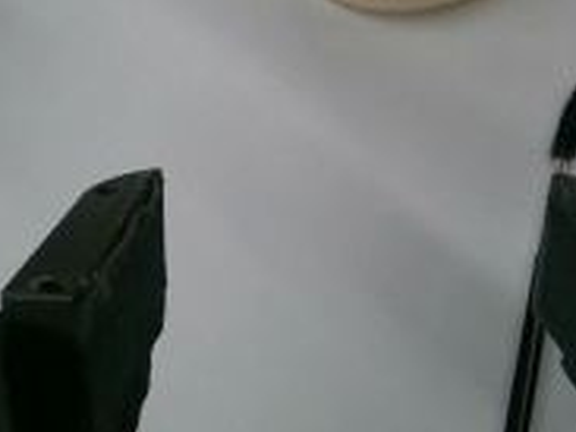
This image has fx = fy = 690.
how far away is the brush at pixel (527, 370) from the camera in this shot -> 17.8 cm.
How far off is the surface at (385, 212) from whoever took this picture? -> 20.5 cm.
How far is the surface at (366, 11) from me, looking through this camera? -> 23.4 cm.
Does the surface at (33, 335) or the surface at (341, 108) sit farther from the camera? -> The surface at (341, 108).
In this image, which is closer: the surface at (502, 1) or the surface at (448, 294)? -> The surface at (448, 294).
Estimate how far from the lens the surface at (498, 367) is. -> 18.1 cm.
